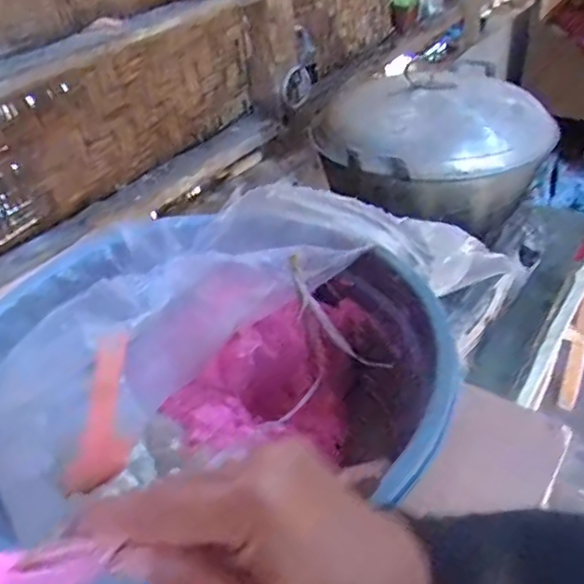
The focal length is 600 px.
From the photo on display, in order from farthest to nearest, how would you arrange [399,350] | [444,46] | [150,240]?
[444,46] → [150,240] → [399,350]

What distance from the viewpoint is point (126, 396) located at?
1.669ft

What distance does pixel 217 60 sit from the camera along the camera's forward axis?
128.9cm

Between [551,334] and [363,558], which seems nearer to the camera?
[363,558]

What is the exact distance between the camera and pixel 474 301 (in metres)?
1.036

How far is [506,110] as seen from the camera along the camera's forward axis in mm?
1108

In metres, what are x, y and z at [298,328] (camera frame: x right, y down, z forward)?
(0.007, 0.036, 0.585)

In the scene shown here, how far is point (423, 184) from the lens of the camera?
39.18 inches

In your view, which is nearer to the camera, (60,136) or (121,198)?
(60,136)

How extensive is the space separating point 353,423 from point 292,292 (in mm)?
160

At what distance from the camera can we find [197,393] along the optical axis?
1.874 ft

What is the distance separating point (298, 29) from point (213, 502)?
57.50 inches

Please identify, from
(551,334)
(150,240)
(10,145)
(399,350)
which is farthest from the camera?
(551,334)

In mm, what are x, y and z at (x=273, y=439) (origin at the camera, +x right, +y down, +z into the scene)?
(-17, 140, 569)

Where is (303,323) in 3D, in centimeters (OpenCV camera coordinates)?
(1.1, 3.0, 58.4)

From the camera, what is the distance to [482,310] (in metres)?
1.072

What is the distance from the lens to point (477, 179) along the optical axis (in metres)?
0.992

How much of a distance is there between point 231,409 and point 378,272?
0.639ft

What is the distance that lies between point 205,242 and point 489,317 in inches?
27.07

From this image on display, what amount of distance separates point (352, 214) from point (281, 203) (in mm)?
71

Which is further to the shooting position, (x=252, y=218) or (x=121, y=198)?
(x=121, y=198)

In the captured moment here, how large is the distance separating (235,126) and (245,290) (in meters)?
0.896

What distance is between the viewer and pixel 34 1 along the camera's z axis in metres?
0.952
